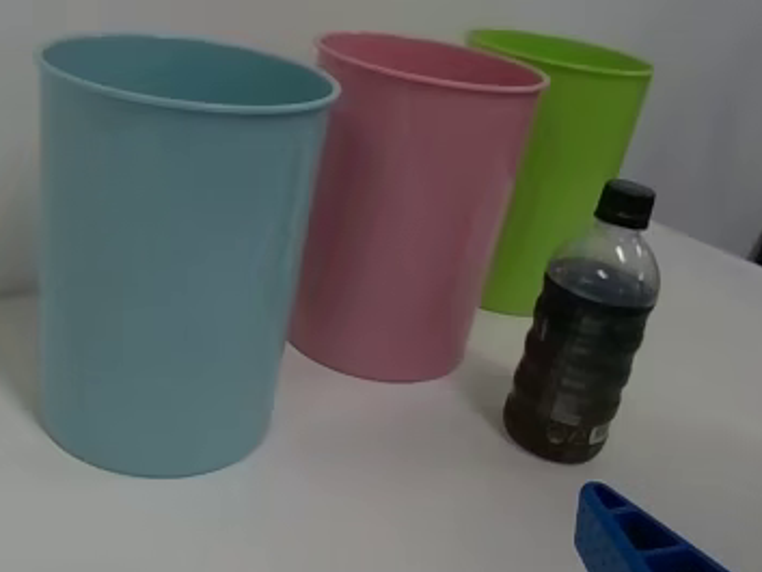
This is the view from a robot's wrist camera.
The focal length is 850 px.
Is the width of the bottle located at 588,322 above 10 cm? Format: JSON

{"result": false}

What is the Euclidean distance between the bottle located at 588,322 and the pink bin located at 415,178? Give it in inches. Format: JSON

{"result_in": 5.0}

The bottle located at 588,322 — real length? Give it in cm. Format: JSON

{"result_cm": 16.9}

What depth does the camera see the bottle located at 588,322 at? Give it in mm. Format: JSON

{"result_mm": 470}

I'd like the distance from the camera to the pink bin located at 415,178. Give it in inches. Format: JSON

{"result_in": 19.8}

